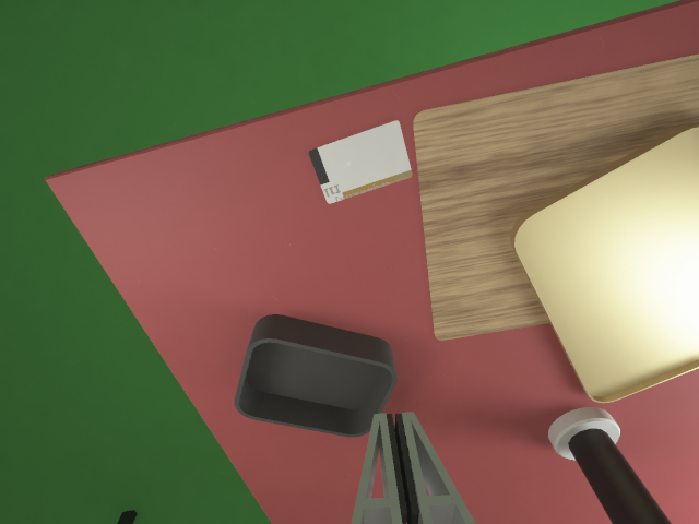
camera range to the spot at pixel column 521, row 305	0.43 meters
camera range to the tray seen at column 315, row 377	0.47 meters
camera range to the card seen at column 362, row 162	0.34 meters
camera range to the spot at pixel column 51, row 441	1.71 meters
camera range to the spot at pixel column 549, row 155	0.34 meters
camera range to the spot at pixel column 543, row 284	0.41 meters
